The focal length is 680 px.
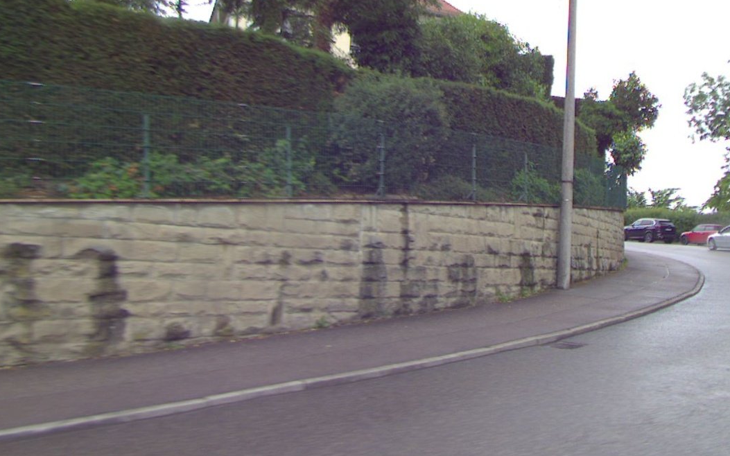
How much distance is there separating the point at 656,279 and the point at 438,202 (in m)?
8.38

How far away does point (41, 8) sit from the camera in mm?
8327

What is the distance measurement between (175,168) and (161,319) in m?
1.98

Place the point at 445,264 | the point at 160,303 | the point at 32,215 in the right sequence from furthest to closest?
the point at 445,264, the point at 160,303, the point at 32,215

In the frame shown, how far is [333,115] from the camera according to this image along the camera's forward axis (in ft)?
35.8

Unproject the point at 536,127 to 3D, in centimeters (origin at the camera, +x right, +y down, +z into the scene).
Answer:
(412, -231, 1602)

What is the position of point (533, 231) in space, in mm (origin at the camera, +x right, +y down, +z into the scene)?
(3664, 69, 14630)

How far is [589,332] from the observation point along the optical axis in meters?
10.3

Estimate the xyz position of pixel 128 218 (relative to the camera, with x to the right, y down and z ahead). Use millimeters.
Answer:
(-2844, -113, 8417)

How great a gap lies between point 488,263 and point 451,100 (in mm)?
3148

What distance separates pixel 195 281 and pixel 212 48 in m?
3.17

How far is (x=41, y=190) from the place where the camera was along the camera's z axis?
8.32m

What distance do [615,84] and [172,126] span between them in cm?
1717

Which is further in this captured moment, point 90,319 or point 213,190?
point 213,190

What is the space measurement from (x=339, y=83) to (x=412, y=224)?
264 centimetres

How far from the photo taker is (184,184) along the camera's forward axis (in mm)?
9188

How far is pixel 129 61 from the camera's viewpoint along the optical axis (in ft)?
29.6

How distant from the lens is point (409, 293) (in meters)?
11.5

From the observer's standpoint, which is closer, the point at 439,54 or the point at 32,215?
the point at 32,215

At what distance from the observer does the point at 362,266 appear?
10699mm

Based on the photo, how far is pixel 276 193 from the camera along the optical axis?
992 cm

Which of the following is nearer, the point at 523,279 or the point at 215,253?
the point at 215,253

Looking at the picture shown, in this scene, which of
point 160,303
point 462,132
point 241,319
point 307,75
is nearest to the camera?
point 160,303
